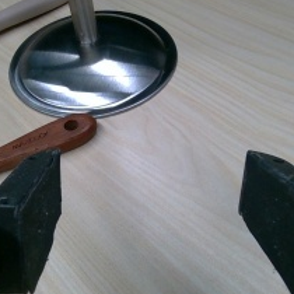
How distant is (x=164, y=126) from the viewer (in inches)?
8.70

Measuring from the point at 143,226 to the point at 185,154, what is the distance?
2.26 inches

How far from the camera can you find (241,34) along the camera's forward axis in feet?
0.935

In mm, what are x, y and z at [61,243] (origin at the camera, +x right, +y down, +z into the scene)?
(-49, 55, 170)

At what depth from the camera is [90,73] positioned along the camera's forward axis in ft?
0.820

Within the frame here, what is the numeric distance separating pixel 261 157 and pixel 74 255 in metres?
0.118

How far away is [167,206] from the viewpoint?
18.4 cm

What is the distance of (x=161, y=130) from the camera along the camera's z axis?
219 millimetres

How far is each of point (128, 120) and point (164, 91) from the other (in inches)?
1.61

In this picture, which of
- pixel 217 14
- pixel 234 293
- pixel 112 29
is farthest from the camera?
pixel 217 14

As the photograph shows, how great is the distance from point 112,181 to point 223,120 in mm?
91

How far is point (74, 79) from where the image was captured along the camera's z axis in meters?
0.247

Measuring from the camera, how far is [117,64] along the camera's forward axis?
25.5 centimetres

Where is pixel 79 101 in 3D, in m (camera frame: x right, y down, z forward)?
(-0.053, -0.035, 0.233)

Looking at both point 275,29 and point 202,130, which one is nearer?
point 202,130

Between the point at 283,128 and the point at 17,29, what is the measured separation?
0.263 metres

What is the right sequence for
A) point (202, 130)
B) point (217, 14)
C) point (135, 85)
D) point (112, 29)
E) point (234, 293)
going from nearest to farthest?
point (234, 293) → point (202, 130) → point (135, 85) → point (112, 29) → point (217, 14)

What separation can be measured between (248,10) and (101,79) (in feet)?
0.554

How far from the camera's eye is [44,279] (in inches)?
6.25

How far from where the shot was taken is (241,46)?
0.274 metres

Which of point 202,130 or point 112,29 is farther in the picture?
point 112,29

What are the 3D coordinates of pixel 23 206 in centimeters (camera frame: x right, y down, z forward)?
(-2.6, 1.3, 6.2)

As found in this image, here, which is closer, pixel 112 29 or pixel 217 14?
pixel 112 29
